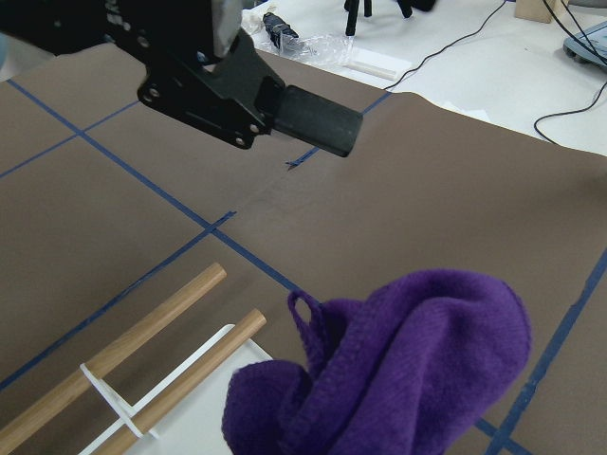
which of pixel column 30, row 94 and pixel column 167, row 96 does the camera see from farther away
Pixel column 30, row 94
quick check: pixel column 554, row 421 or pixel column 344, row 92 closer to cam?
Pixel column 554, row 421
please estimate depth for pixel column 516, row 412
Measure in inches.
About 14.8 in
